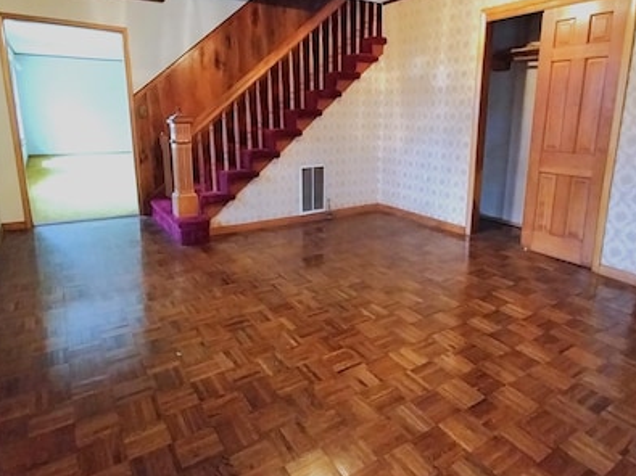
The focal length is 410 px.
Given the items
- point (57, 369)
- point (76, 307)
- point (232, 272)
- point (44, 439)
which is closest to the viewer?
point (44, 439)

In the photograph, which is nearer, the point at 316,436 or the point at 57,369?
the point at 316,436

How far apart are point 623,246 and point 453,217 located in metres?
1.47

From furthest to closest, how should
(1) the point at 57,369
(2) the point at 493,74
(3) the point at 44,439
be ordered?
(2) the point at 493,74, (1) the point at 57,369, (3) the point at 44,439

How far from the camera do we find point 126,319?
2.54m

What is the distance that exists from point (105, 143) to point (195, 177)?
735 cm

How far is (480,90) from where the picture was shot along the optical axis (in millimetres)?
3646

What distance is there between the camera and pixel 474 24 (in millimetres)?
3547

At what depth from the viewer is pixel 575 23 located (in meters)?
2.94

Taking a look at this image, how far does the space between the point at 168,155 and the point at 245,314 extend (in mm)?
2479

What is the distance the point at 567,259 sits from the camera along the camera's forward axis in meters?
3.40

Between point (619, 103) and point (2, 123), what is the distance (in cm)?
519

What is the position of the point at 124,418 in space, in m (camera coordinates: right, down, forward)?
(-0.79, 0.72, 1.79)

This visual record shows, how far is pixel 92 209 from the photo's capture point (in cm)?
490

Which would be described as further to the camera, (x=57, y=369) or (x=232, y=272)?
(x=232, y=272)

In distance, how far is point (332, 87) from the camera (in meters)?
4.34

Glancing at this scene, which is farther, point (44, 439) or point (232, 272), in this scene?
point (232, 272)

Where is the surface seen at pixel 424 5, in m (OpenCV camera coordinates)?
(1.08, -2.39, 3.96)

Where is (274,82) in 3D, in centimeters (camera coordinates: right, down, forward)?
(-46, -164, 415)

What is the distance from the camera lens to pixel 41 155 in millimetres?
9422

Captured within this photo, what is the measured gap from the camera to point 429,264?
11.1ft

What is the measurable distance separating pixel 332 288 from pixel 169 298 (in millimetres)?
1093

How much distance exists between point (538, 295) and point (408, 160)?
2.16m
